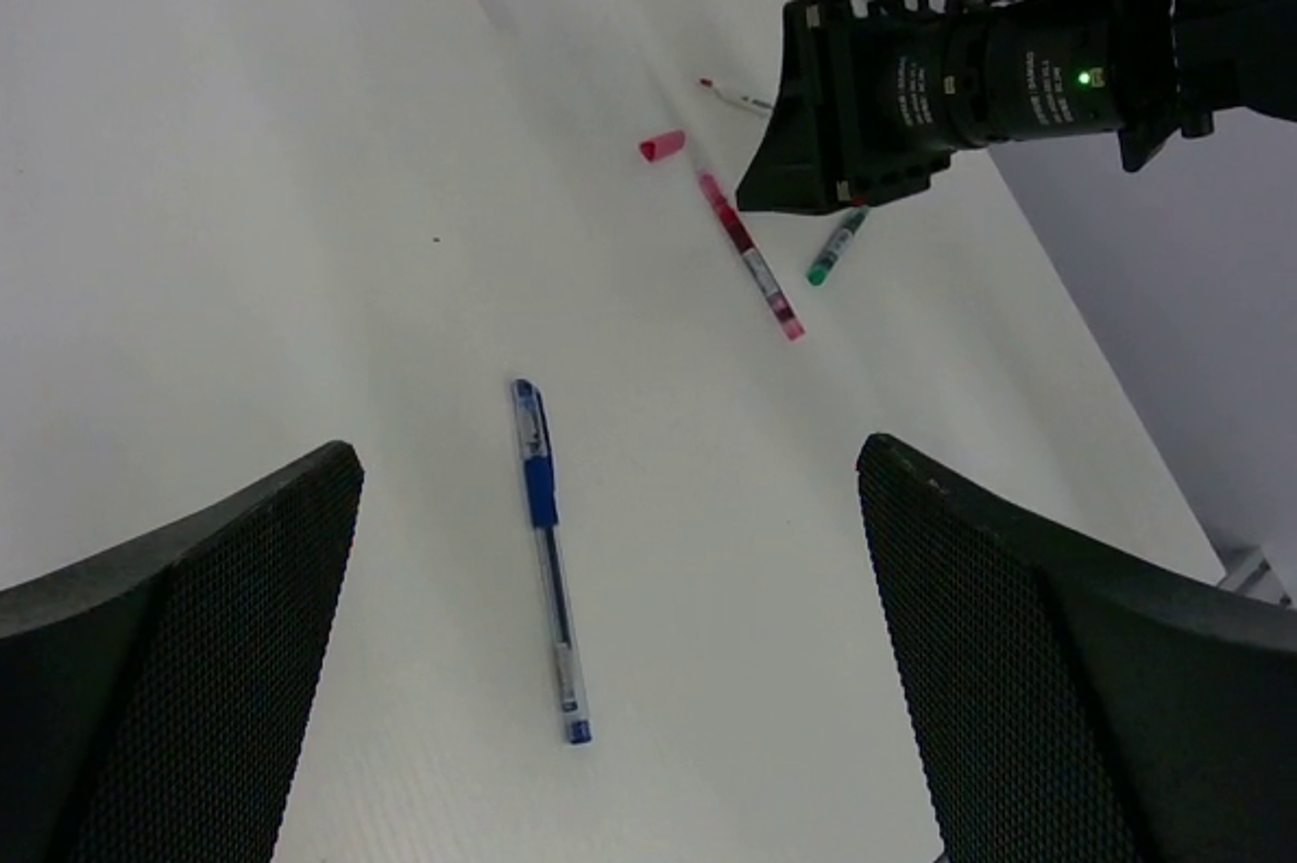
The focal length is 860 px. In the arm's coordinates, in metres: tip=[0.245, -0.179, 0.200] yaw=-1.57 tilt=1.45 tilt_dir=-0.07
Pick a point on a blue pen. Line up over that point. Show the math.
Blue pen: at (535, 439)
Where the gripper would land: (320, 658)
Error right in the picture: about 0.074 m
Error up in the picture: about 0.098 m
Picture right, in the arm's axes = (cos(yaw), sin(yaw)) = (cos(-1.57), sin(-1.57)) = (0.001, -1.000)
Picture up, in the arm's axes = (-sin(yaw), cos(yaw)) = (1.000, 0.001)
Move = error right * picture right + error up * picture up = 0.074 * (0.001, -1.000) + 0.098 * (1.000, 0.001) = (0.098, -0.074) m
Goal = tip + move = (0.245, -0.179) + (0.098, -0.074) = (0.343, -0.253) m
Length of the move = sqrt(0.098^2 + (-0.074)^2) = 0.123 m
Lined up before the move (within 0.02 m)? 0.123 >= 0.02, so no
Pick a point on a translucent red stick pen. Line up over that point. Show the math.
Translucent red stick pen: at (709, 181)
Where the gripper would land: (320, 658)
Error right in the picture: about 0.179 m
Error up in the picture: about 0.294 m
Picture right, in the arm's axes = (cos(yaw), sin(yaw)) = (cos(-1.57), sin(-1.57)) = (0.001, -1.000)
Picture up, in the arm's axes = (-sin(yaw), cos(yaw)) = (1.000, 0.001)
Move = error right * picture right + error up * picture up = 0.179 * (0.001, -1.000) + 0.294 * (1.000, 0.001) = (0.294, -0.179) m
Goal = tip + move = (0.245, -0.179) + (0.294, -0.179) = (0.539, -0.358) m
Length of the move = sqrt(0.294^2 + (-0.179)^2) = 0.344 m
Lined up before the move (within 0.02 m)? 0.344 >= 0.02, so no
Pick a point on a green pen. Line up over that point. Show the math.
Green pen: at (840, 242)
Where the gripper would land: (320, 658)
Error right in the picture: about 0.282 m
Error up in the picture: about 0.288 m
Picture right, in the arm's axes = (cos(yaw), sin(yaw)) = (cos(-1.57), sin(-1.57)) = (0.001, -1.000)
Picture up, in the arm's axes = (-sin(yaw), cos(yaw)) = (1.000, 0.001)
Move = error right * picture right + error up * picture up = 0.282 * (0.001, -1.000) + 0.288 * (1.000, 0.001) = (0.288, -0.282) m
Goal = tip + move = (0.245, -0.179) + (0.288, -0.282) = (0.533, -0.461) m
Length of the move = sqrt(0.288^2 + (-0.282)^2) = 0.403 m
Lined up before the move (within 0.02 m)? 0.403 >= 0.02, so no
